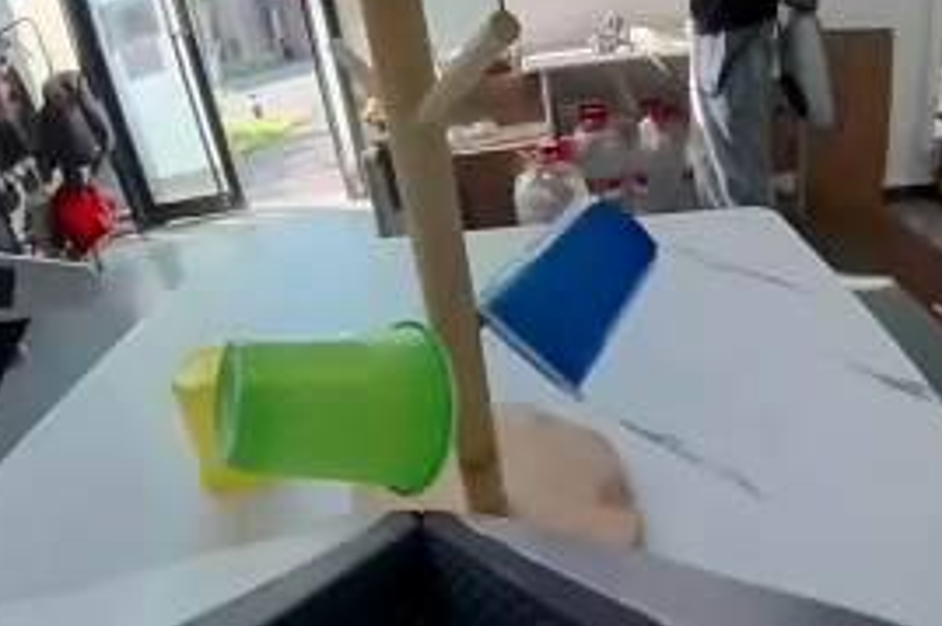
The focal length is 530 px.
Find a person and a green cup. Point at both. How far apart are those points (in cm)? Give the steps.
Person: at (730, 5), depth ~ 138.1 cm
Green cup: at (323, 407), depth ~ 17.5 cm
Gap in the image plane ~ 125.0 cm
Depth gap = 138.1 - 17.5 = 120.6 cm
Total distance = sqrt(gap in the image plane**2 + depth gap**2) = sqrt(125.0**2 + 120.6**2) = 173.7 cm
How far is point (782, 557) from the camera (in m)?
0.21
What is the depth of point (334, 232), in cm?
275.7
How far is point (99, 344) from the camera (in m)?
2.19
